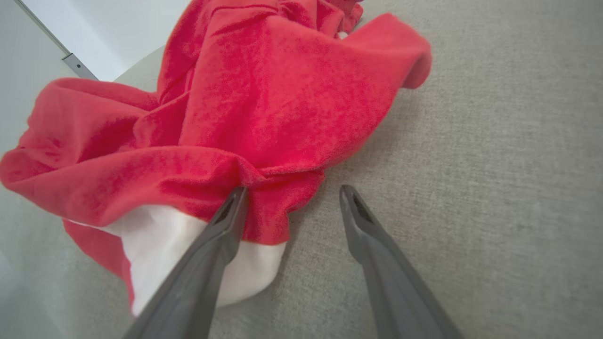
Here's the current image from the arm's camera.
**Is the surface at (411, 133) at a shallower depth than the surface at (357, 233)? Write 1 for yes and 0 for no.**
0

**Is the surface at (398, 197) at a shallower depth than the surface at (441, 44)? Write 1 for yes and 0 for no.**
1

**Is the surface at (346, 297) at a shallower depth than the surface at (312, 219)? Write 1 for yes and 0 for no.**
1

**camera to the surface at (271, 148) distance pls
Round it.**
0.10 m

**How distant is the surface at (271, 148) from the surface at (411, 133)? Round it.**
0.07 m

